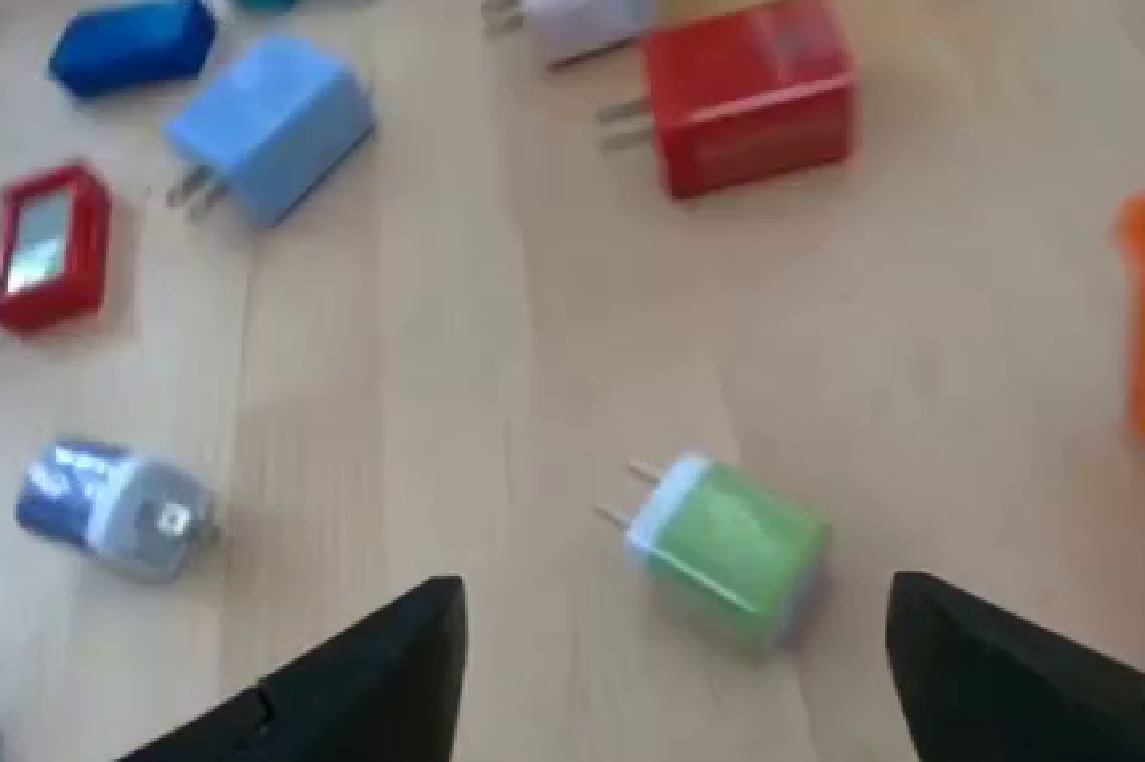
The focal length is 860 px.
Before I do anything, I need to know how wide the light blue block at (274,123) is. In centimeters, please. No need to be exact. About 6 centimeters
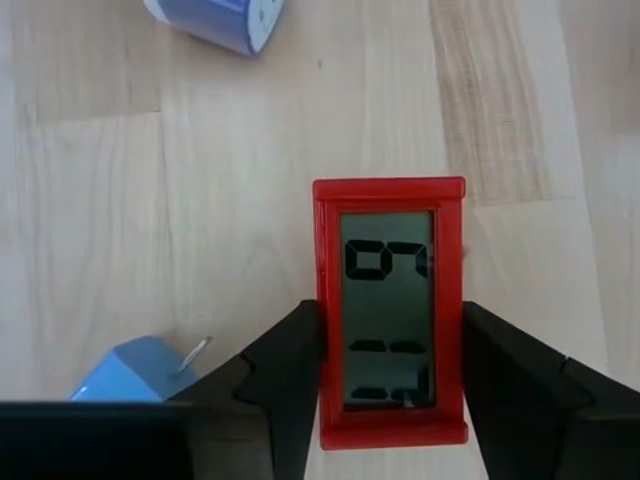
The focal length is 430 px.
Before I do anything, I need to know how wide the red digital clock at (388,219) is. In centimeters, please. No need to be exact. About 3 centimeters
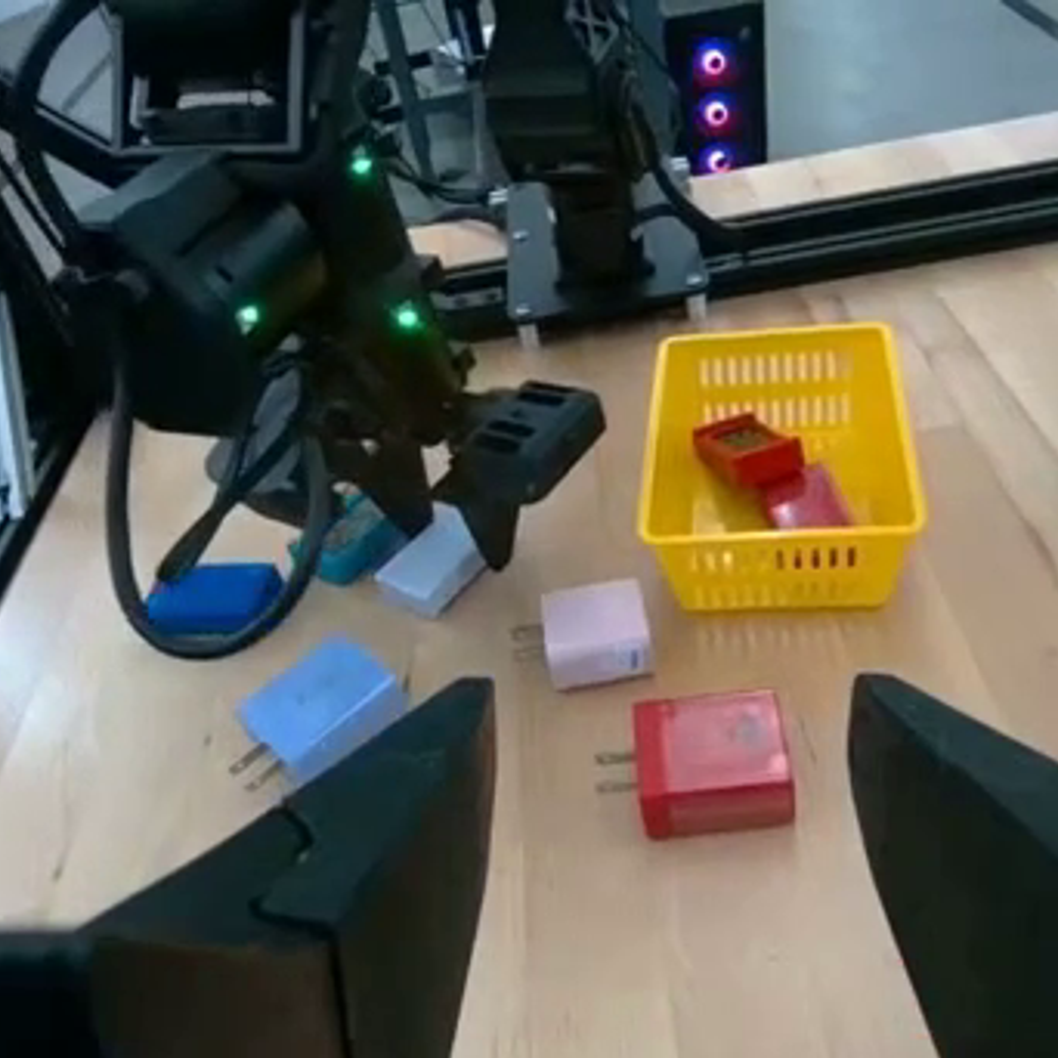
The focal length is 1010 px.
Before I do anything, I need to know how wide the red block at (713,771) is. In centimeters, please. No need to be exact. About 5 centimeters
